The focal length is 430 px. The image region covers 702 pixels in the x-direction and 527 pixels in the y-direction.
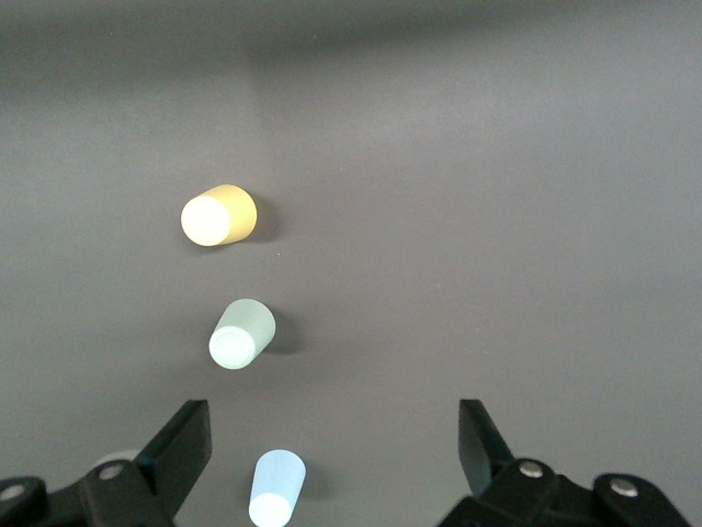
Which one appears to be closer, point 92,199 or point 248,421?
point 92,199

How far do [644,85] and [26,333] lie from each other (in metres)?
0.89

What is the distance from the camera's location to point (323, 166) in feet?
1.81

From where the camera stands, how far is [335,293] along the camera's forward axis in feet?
1.93

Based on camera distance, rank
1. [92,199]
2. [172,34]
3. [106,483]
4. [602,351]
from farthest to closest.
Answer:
[602,351] → [92,199] → [172,34] → [106,483]

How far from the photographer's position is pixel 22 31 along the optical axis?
1.681ft

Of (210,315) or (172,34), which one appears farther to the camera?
(210,315)

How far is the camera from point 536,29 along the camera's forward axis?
1.701ft

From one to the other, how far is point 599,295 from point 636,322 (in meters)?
0.07

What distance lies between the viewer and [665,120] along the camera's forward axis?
543 millimetres

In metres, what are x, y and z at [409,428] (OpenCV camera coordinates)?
(0.084, 0.245, 0.635)

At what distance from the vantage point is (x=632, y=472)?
655 mm

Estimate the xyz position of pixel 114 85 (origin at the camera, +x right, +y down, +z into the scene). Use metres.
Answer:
(-0.300, -0.225, 0.526)

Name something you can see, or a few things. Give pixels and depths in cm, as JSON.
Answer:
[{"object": "blue cup", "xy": [275, 489], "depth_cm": 56.6}]

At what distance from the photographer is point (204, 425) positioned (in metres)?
0.15

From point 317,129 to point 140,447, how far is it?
535mm

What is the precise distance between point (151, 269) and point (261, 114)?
0.841ft

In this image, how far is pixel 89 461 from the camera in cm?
63.9
